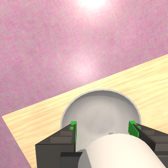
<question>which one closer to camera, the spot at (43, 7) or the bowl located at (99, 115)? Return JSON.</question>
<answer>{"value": "spot at (43, 7)"}</answer>
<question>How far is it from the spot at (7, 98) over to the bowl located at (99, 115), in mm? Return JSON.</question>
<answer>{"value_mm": 200}</answer>
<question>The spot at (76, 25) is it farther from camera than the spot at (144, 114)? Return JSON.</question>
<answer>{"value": false}</answer>
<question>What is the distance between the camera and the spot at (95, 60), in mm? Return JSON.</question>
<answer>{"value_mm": 239}</answer>
